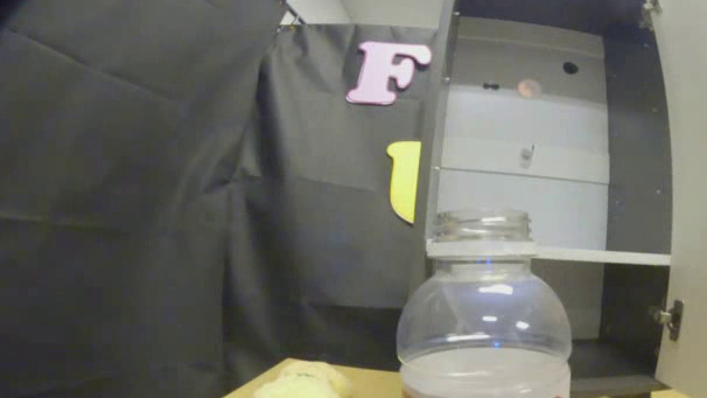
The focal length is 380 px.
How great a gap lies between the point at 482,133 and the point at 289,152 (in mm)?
757

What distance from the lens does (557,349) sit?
0.313 feet

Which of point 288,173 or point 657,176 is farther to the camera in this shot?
point 288,173

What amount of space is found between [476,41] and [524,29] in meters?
0.140

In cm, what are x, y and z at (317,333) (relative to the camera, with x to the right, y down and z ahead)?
(-13.1, 45.9, 109.2)

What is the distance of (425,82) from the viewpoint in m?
1.442

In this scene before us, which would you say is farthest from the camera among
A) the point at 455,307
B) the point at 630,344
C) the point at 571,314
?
the point at 571,314

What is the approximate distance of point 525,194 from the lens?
729mm

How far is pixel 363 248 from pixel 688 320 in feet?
3.008

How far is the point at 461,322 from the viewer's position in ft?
0.342

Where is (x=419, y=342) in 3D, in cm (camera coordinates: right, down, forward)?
(1.9, 5.2, 11.0)

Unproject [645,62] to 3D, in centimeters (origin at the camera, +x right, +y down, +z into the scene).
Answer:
(52.7, -33.5, 51.7)

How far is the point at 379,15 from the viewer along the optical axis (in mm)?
3325

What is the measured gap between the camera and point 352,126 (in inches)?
54.22

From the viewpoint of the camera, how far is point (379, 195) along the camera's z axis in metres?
1.188

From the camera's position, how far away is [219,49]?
1208 millimetres

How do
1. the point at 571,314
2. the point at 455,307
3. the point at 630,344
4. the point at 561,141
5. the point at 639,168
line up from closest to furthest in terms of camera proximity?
the point at 455,307
the point at 630,344
the point at 639,168
the point at 571,314
the point at 561,141

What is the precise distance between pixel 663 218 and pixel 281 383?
0.686m

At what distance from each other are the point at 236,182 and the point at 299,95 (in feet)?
1.516

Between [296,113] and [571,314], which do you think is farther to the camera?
[296,113]

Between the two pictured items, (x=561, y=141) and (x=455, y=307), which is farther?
(x=561, y=141)

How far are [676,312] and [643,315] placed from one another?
119mm

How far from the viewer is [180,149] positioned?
1.064 m
